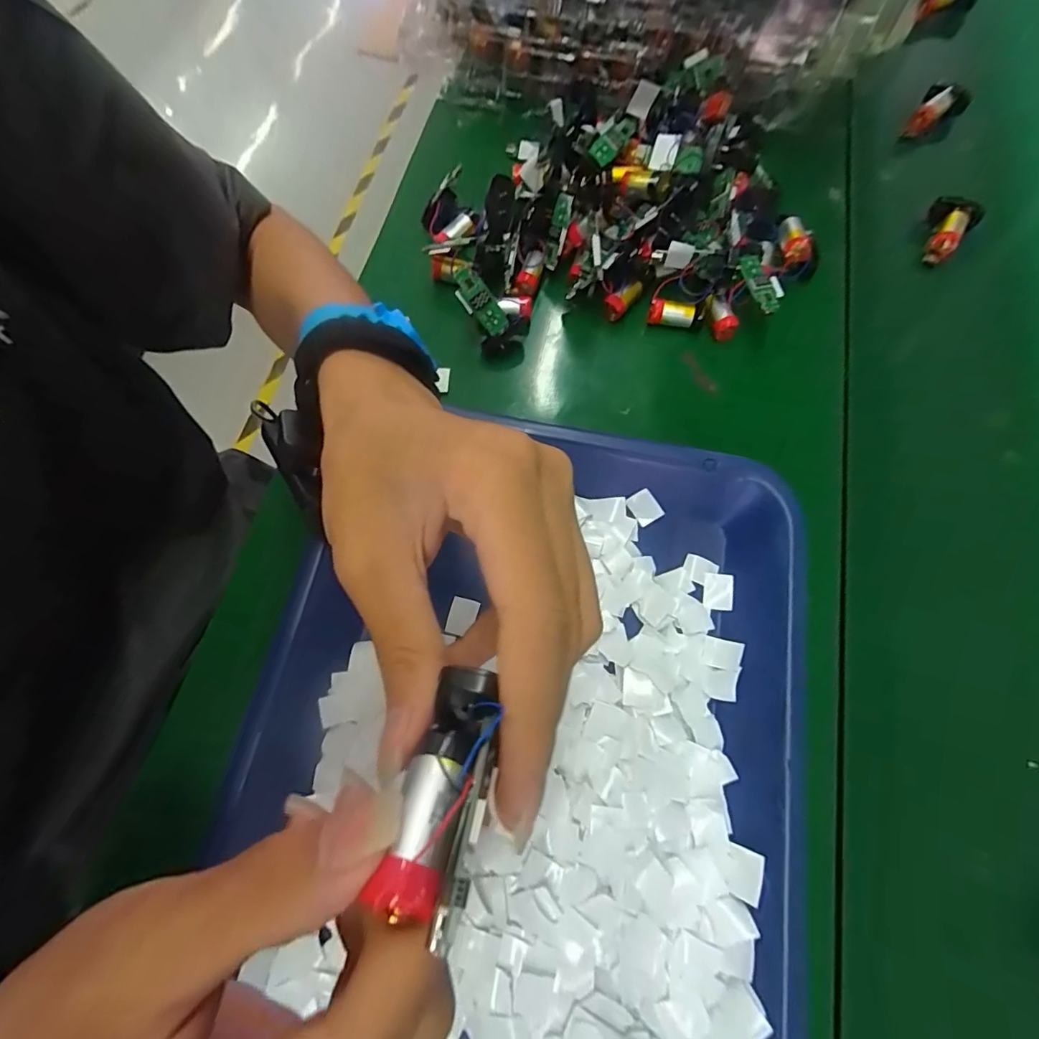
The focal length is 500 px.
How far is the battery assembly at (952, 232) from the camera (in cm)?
36.3
